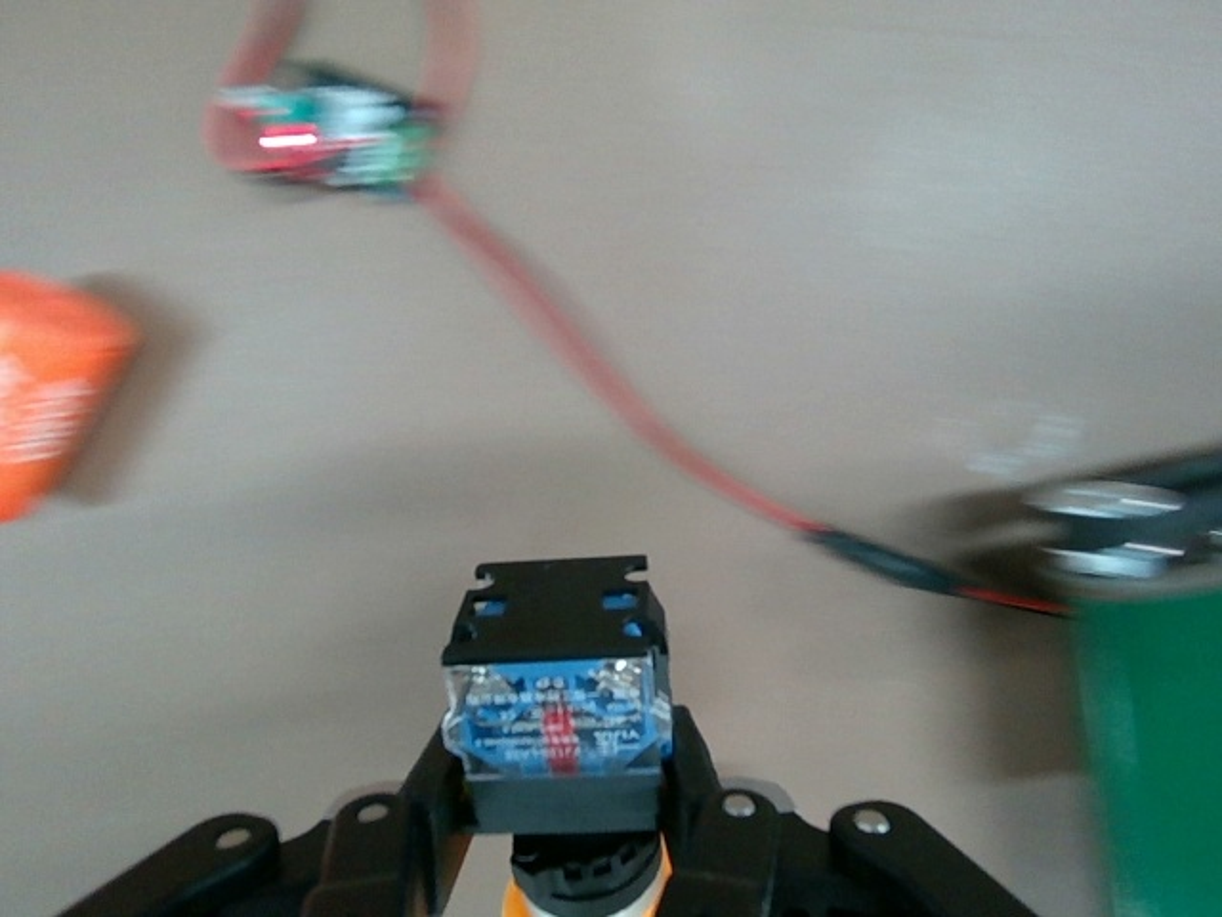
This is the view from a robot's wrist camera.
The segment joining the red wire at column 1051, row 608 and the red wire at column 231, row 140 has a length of thirty-four centimetres.
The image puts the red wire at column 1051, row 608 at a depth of twenty-seven centimetres.
